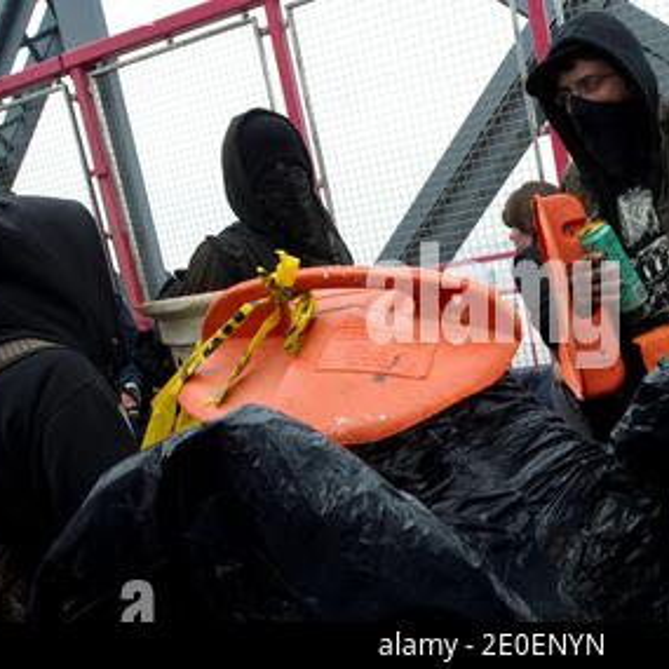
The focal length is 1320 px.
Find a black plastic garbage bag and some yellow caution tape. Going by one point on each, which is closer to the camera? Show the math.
Black plastic garbage bag: at (261, 538), depth ≈ 182.6 cm
Yellow caution tape: at (207, 348), depth ≈ 239.0 cm
Depths: 182.6 < 239.0
Closer: black plastic garbage bag
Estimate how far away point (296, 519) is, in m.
1.79
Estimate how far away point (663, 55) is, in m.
4.10
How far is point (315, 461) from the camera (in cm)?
181.8
